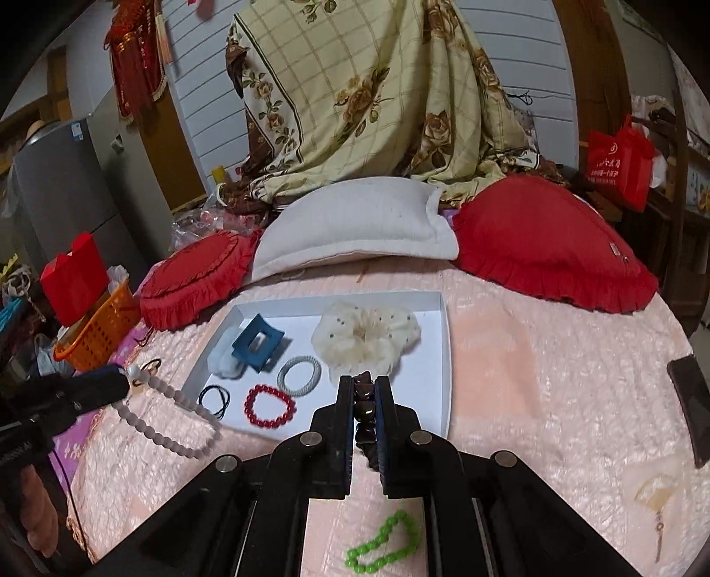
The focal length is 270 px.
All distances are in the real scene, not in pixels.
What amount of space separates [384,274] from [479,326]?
0.642ft

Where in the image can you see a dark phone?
(695, 408)

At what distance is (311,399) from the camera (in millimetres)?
301

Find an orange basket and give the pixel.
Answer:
[95, 328]

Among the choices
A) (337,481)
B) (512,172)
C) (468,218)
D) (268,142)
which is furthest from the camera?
(268,142)

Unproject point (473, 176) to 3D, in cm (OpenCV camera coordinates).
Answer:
(41.1, -49.1, 81.5)

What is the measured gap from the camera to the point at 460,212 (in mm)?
536

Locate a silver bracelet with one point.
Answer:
(299, 375)

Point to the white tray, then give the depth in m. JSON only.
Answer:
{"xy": [437, 355], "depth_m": 0.309}

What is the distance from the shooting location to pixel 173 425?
1.006ft

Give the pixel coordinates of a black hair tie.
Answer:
(214, 396)

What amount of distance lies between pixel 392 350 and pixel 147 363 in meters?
0.484

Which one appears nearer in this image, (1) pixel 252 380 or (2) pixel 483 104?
(1) pixel 252 380

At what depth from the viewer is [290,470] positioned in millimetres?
65

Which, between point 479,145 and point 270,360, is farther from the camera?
point 479,145

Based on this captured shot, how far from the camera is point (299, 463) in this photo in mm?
68

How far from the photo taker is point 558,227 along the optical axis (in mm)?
323

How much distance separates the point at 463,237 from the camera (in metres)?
0.443

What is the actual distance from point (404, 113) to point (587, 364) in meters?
0.791

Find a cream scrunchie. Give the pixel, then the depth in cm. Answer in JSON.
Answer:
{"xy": [364, 334], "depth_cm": 31.9}

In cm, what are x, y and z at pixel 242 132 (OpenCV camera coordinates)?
(-52.2, -82.7, 95.8)

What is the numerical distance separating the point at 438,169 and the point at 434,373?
0.810 m

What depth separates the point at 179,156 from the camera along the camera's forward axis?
1033 mm
